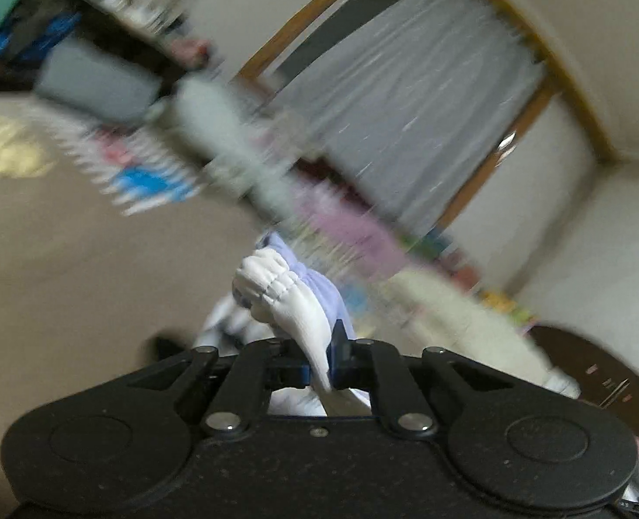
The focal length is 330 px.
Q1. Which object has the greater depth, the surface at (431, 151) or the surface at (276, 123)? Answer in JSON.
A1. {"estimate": "surface at (431, 151)"}

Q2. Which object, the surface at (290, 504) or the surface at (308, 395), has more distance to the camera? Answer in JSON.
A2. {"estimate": "surface at (308, 395)"}

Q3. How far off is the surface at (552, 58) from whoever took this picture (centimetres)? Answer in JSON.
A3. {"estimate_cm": 138}

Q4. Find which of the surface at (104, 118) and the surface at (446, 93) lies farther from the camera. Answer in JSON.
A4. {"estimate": "surface at (446, 93)"}

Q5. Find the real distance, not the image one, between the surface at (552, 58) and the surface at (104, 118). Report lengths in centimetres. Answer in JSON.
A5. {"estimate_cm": 235}

